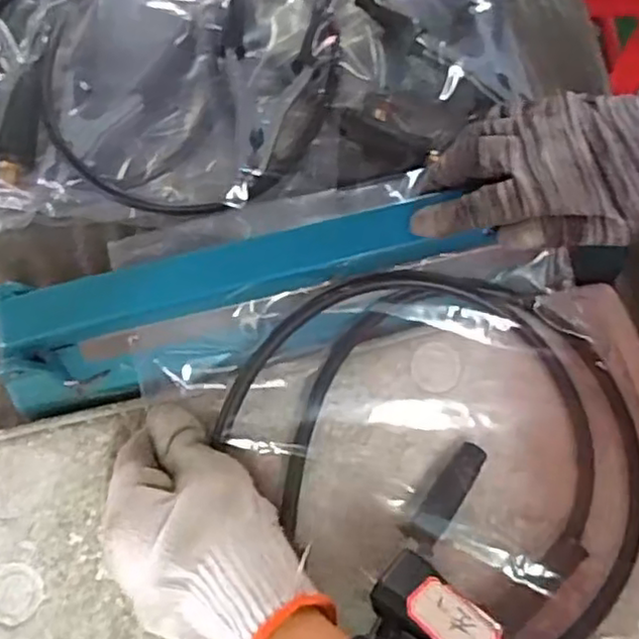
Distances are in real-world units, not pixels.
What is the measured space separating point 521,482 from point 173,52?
0.368 meters

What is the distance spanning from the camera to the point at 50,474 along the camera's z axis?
1.278 feet

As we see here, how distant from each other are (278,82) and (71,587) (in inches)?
14.09

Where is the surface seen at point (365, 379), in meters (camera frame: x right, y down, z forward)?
(0.027, 0.034, 0.402)

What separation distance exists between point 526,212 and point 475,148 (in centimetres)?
4.5

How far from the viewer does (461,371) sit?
40.2 cm

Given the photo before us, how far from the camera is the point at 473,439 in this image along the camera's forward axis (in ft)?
1.287

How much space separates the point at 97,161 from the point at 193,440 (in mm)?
218

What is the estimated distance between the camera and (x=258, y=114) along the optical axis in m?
0.467

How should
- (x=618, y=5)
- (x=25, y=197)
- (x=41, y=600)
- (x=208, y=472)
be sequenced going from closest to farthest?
1. (x=208, y=472)
2. (x=41, y=600)
3. (x=25, y=197)
4. (x=618, y=5)

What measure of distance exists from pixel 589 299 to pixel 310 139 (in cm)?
22.1

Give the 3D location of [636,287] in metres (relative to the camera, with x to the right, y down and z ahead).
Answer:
(0.218, -0.023, 0.466)

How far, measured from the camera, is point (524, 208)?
13.11 inches

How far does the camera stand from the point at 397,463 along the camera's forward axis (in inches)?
15.32

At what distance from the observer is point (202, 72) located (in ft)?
1.566

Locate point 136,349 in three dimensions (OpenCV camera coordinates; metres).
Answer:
(-0.106, 0.017, 0.397)

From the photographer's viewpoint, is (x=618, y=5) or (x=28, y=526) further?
(x=618, y=5)

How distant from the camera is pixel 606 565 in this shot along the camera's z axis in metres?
0.366

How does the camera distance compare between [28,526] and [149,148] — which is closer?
[28,526]

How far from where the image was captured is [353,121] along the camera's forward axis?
481 millimetres

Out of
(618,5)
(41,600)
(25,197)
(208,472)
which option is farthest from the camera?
(618,5)

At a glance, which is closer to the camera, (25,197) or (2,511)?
(2,511)

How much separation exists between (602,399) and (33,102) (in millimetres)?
410
